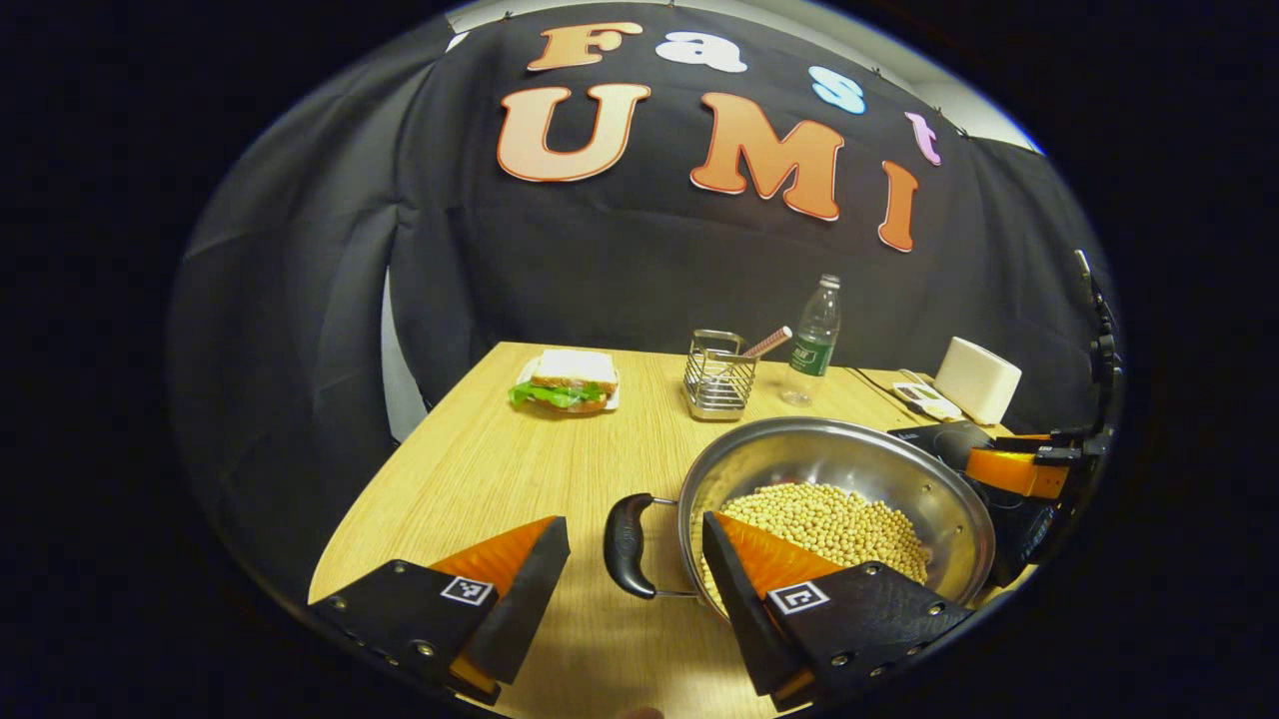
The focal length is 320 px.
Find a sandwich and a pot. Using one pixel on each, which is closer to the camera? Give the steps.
Sandwich: pixel (571, 385), depth ≈ 36.8 cm
Pot: pixel (814, 450), depth ≈ 26.5 cm
Depths: 26.5 < 36.8
Answer: pot
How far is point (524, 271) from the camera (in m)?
0.634
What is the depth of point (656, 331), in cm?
70.4
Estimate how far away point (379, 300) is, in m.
0.478
